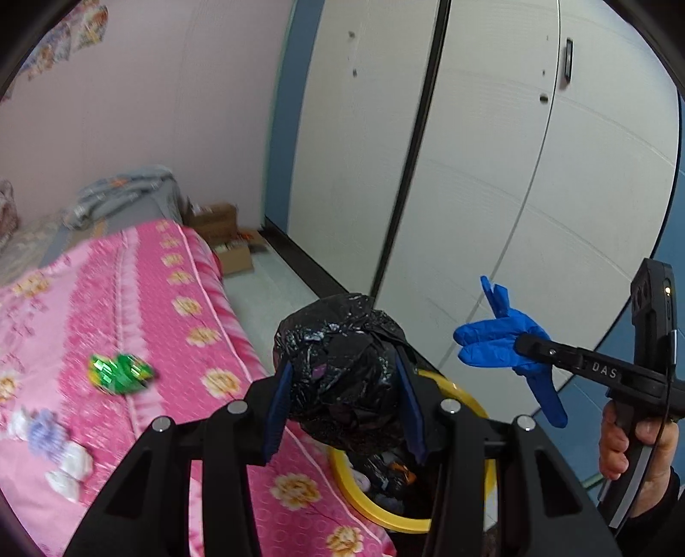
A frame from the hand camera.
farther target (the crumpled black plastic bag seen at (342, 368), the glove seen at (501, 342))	The glove.
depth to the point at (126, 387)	221 millimeters.
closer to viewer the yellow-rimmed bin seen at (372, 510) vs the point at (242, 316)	The yellow-rimmed bin seen at (372, 510).
